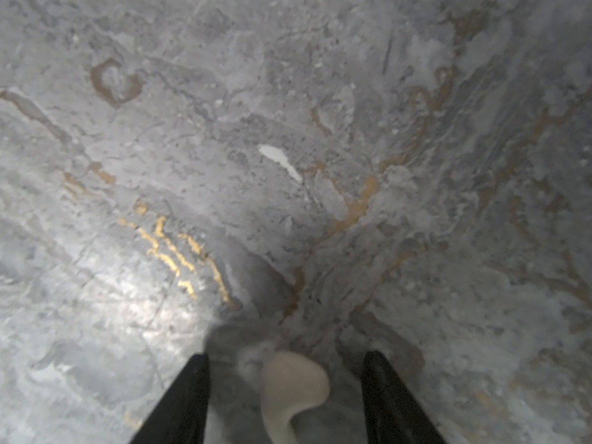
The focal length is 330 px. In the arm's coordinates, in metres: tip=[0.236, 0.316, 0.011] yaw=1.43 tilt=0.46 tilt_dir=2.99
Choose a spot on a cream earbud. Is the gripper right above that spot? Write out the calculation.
Cream earbud: pixel (289, 393)
Going straight down, the gripper lands at: (290, 371)
Offset right in the picture ≈ 0.000 m
Offset up in the picture ≈ -0.006 m
Picture right, in the arm's axes = (cos(yaw), sin(yaw)) = (cos(1.43), sin(1.43)) = (0.140, 0.990)
Picture up, in the arm's axes = (-sin(yaw), cos(yaw)) = (-0.990, 0.140)
Move = offset right × picture right + offset up × picture up = 0.000 × (0.140, 0.990) + (-0.006) × (-0.990, 0.140) = (0.006, -0.001) m
Goal = tip + move = (0.236, 0.316) + (0.006, -0.001) = (0.242, 0.315) m
Distance to move = √(0.006² + (-0.001)²) = 0.006 m
Lined up (within 0.02 m)? 0.006 < 0.02, so yes
